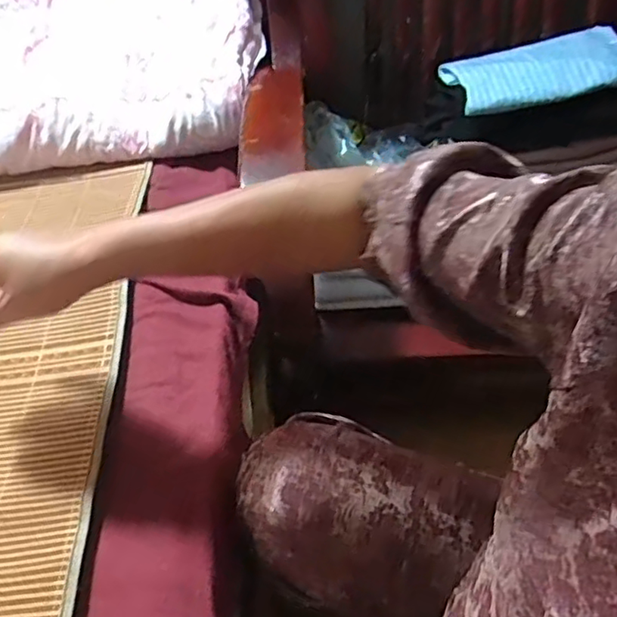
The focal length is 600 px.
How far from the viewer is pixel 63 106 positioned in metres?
0.779

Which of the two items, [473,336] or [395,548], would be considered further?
[395,548]

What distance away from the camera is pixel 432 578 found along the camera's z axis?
1.580ft

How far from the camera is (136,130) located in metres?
0.788

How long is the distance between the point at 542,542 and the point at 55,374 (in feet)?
1.549

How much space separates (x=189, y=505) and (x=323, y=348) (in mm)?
293

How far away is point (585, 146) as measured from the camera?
859mm

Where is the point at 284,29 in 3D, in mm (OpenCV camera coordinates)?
(-35, -408, 885)

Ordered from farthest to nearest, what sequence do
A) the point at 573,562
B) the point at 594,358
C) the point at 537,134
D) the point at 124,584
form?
1. the point at 537,134
2. the point at 124,584
3. the point at 573,562
4. the point at 594,358

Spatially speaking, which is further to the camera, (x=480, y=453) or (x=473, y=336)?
(x=480, y=453)

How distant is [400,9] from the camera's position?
3.476 feet

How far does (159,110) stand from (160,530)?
0.547 meters

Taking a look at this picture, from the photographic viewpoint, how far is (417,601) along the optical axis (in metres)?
0.485

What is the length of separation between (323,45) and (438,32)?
0.766 ft

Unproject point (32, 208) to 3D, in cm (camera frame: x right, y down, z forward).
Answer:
(-36.5, -13.2, 78.3)

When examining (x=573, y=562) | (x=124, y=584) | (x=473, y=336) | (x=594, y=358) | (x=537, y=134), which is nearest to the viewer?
(x=594, y=358)

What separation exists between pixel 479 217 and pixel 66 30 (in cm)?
77.9

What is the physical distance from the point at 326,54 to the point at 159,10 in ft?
1.305

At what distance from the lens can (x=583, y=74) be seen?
31.28 inches

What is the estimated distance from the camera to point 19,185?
81.2 cm

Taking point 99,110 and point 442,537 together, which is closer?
point 442,537

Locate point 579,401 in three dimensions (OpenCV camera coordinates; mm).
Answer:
(118, 41, 262)

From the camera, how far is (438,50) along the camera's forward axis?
44.86 inches
